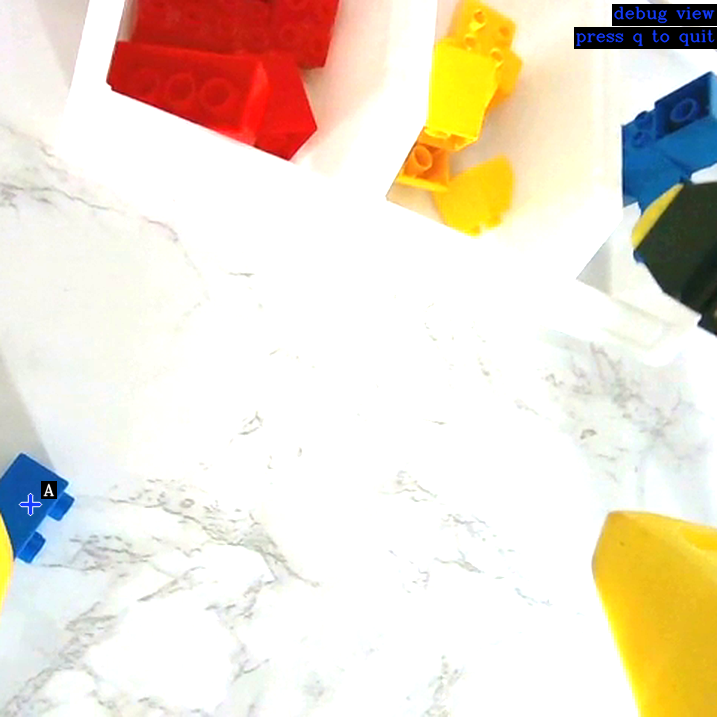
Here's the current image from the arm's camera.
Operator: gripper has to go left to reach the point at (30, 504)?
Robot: yes
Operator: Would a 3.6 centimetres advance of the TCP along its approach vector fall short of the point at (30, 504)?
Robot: yes
